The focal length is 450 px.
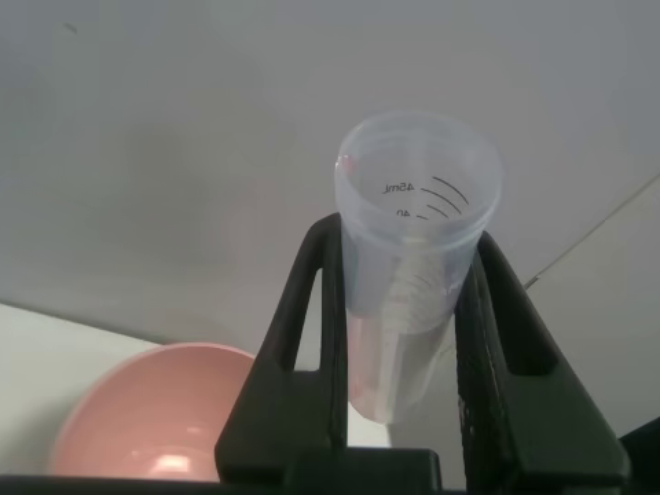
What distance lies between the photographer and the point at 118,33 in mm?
200

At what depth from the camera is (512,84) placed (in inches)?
8.87

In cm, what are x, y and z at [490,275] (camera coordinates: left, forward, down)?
(-3.6, 9.8, 0.6)

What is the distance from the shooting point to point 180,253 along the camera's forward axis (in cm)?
28.5

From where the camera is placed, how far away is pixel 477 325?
3.50 inches

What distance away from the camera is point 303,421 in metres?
0.072

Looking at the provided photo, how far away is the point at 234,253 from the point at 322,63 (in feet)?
0.432

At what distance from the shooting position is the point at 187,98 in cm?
22.1

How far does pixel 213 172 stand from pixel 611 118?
22.5 centimetres

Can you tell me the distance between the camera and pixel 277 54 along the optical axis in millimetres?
210

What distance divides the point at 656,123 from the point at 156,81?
27.3 centimetres

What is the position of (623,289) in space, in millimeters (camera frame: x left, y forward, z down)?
(-243, 351, 35)

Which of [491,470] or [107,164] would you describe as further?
[107,164]

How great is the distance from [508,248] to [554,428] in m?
0.259

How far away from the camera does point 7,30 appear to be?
0.644 ft

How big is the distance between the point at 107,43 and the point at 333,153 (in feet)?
0.379

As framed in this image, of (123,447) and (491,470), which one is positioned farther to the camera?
(123,447)

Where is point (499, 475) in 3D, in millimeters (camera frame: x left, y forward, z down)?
(-27, 68, 36)

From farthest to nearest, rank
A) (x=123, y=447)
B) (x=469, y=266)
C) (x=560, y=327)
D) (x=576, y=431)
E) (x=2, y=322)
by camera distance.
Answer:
(x=560, y=327)
(x=2, y=322)
(x=123, y=447)
(x=469, y=266)
(x=576, y=431)

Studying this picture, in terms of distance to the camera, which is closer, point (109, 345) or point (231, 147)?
point (231, 147)

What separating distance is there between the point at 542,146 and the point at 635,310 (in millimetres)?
221

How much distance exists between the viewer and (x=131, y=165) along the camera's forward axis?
0.243 meters

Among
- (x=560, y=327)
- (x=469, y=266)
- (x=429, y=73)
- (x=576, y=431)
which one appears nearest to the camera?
(x=576, y=431)
